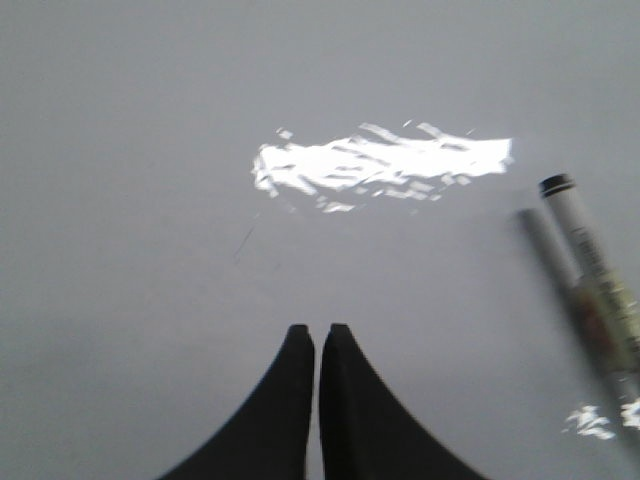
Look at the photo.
What distance separates point (x=574, y=67) from the camera? Round it.
28 cm

the depth at point (x=182, y=17)? Round it.
25 cm

How much distance separates the camera from point (x=442, y=365)? Round it.
22 cm

What's the camera depth reading for point (x=457, y=101)? Round it.
26 cm

